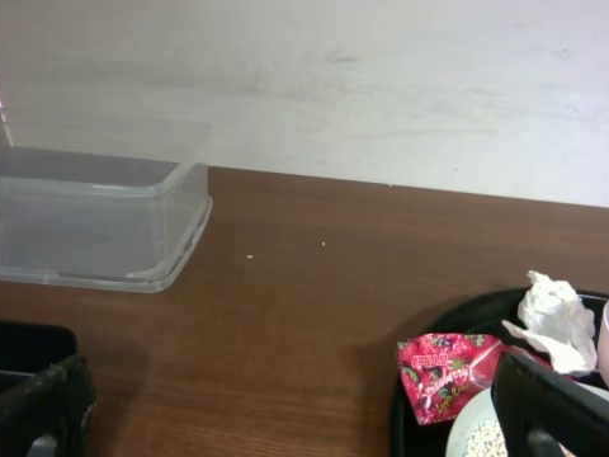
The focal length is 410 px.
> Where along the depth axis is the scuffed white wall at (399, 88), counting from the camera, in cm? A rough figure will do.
57
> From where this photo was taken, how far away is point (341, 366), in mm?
322
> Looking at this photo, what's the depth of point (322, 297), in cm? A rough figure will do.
39
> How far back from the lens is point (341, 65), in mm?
562
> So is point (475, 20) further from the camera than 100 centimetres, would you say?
No
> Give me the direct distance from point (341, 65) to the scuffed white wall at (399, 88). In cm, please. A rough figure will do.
8
